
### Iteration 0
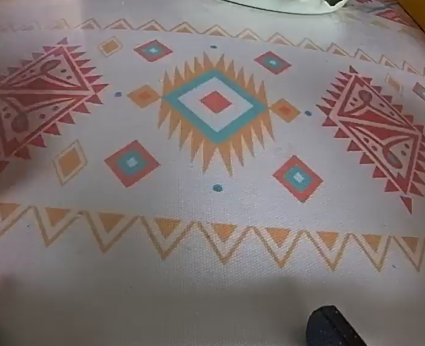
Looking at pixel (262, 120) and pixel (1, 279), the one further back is pixel (262, 120).
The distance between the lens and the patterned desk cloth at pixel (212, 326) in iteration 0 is 11.1 centimetres.
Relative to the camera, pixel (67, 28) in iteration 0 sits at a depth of 21.8 centimetres.

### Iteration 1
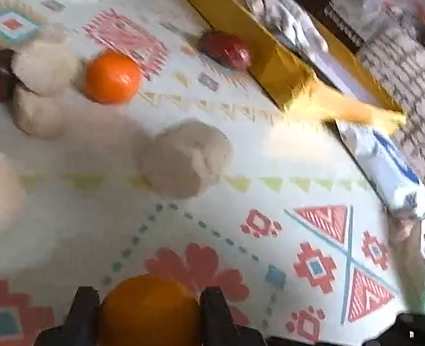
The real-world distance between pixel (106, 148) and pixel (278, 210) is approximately 10.7 centimetres.

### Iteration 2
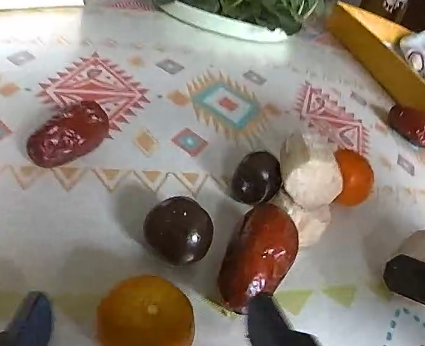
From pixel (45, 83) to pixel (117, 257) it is 13.8 centimetres.

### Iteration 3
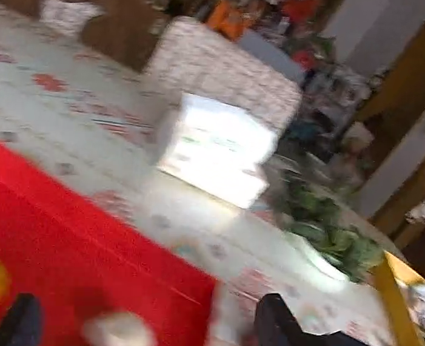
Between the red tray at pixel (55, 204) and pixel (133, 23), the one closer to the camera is the red tray at pixel (55, 204).
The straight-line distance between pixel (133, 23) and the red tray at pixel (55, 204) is 68.6 centimetres.
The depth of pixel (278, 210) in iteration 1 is 22.2 centimetres.
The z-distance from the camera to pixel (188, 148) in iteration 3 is 43.9 centimetres.

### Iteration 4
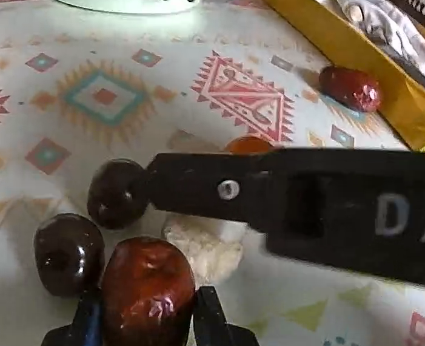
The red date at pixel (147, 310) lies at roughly 9.6 centimetres from the camera.
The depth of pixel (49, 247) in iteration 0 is 12.0 centimetres.
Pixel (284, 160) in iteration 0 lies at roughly 16.2 centimetres from the camera.
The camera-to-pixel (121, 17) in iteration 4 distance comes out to 28.5 centimetres.
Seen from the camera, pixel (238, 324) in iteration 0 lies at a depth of 11.3 centimetres.
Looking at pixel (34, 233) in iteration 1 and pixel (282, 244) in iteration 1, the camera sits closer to pixel (34, 233) in iteration 1.
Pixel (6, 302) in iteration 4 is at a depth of 11.1 centimetres.
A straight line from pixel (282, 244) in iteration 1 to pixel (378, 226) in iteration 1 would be 12.4 centimetres long.
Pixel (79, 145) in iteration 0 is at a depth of 15.2 centimetres.
